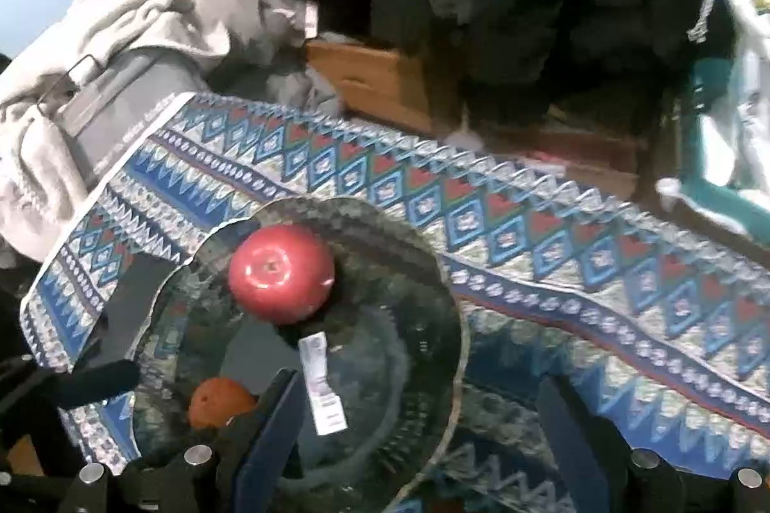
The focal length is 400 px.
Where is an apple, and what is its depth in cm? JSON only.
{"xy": [282, 272], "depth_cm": 24.6}
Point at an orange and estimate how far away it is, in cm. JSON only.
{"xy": [219, 402], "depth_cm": 22.0}
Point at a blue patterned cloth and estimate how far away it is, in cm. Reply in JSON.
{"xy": [597, 272], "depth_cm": 23.9}
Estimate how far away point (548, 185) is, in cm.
29.0
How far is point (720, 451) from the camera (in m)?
0.19
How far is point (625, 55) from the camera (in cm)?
39.9
